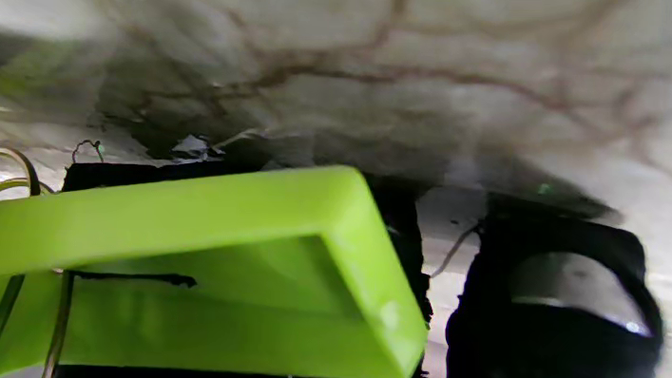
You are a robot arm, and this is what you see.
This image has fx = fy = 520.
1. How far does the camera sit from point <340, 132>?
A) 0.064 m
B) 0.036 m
A) 0.064 m
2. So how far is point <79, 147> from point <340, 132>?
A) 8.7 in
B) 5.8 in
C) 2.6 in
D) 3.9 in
C) 2.6 in
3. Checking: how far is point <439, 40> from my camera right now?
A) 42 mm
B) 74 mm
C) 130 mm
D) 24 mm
A) 42 mm
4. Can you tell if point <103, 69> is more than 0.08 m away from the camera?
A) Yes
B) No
B) No
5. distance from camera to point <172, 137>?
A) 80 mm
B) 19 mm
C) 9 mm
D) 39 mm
A) 80 mm
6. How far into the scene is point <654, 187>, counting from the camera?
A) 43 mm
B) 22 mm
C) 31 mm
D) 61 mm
D) 61 mm
